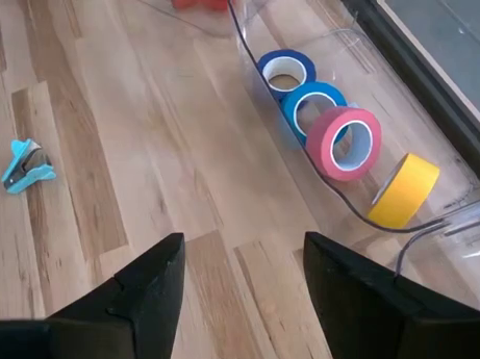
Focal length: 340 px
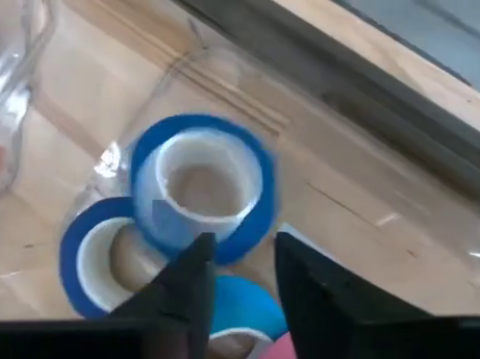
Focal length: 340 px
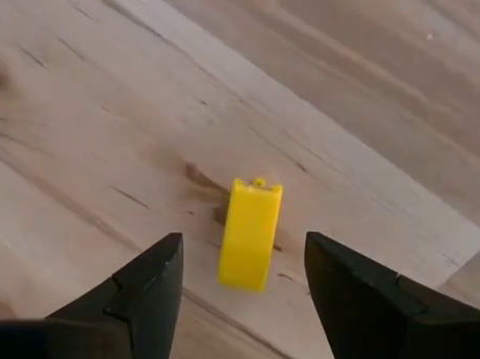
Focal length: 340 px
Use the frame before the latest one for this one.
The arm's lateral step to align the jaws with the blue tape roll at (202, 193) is 1.7 cm to the left.
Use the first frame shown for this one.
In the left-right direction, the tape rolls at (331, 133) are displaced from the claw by 8.3 cm to the right.
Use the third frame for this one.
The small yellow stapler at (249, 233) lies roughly 1.0 cm from the fingertips.
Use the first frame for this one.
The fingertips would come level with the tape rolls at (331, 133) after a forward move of 17.8 cm.
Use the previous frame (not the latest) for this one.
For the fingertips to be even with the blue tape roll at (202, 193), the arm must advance 6.3 cm.
